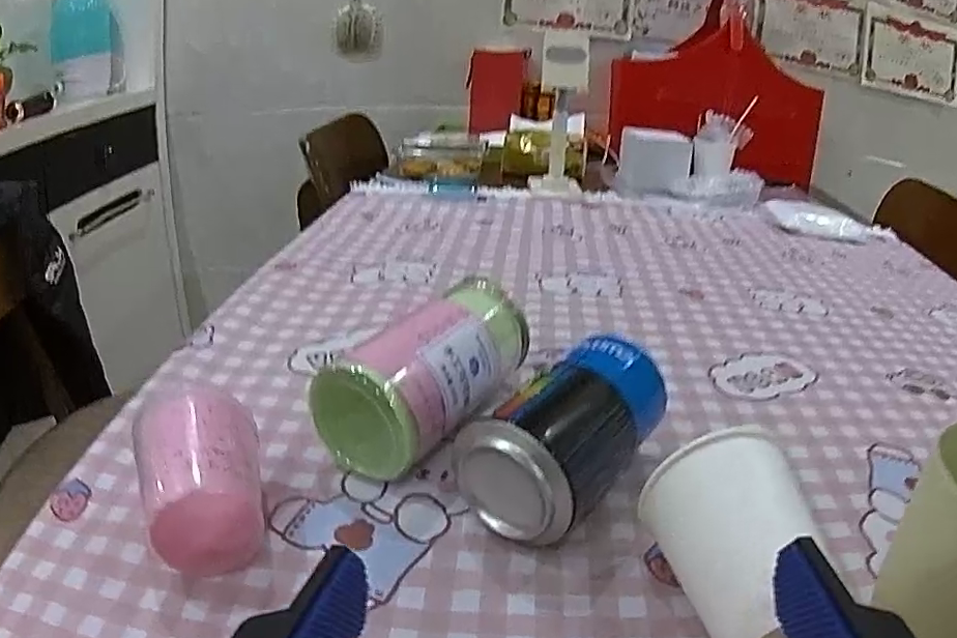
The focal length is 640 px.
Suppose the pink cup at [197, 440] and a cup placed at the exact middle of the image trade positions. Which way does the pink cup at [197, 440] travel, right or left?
right
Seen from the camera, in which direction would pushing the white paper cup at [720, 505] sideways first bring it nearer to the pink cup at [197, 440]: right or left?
left
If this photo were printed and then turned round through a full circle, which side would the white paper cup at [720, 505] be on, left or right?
right
